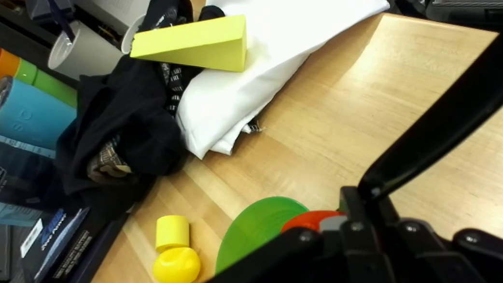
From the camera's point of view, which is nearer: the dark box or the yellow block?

The yellow block, I think.

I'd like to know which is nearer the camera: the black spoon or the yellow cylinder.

Closer: the black spoon

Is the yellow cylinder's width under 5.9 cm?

yes

